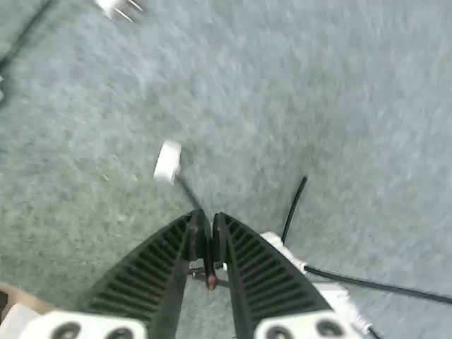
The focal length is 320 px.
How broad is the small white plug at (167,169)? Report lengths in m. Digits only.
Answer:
0.018
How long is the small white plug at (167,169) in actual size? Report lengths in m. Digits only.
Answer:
0.034
